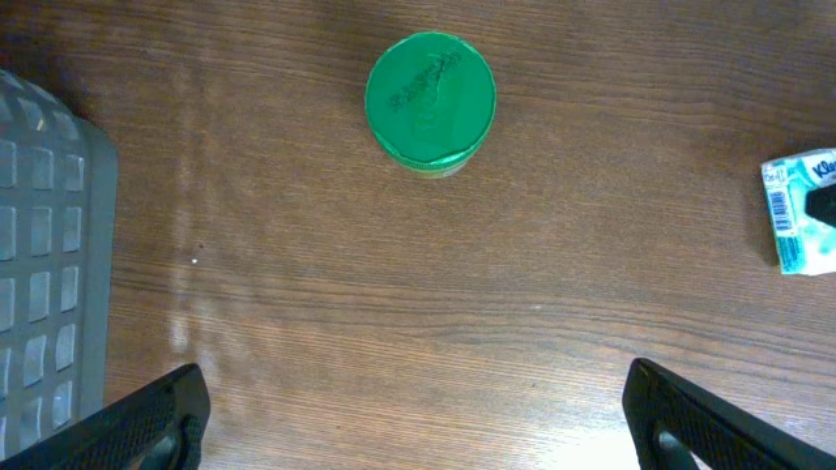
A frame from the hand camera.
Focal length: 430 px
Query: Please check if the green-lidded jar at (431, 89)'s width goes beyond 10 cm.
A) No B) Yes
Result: A)
